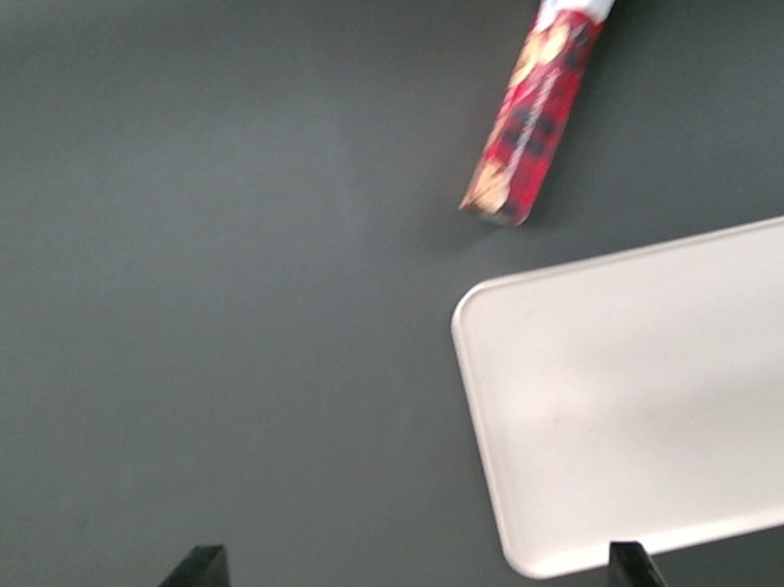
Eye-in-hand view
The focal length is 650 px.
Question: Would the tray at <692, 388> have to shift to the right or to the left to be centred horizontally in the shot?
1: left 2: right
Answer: 1

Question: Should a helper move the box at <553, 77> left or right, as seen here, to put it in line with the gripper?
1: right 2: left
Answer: 2

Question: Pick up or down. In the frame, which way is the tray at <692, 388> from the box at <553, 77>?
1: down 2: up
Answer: 1

